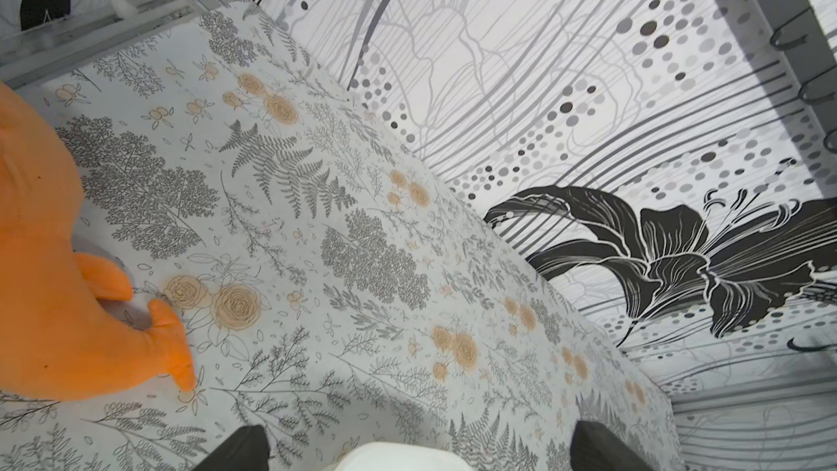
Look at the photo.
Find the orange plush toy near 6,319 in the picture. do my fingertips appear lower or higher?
lower
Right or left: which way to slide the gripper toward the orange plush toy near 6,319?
left
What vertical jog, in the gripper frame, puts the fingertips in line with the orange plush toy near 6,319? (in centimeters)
3 centimeters down
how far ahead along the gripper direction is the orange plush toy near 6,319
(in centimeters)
8 centimeters
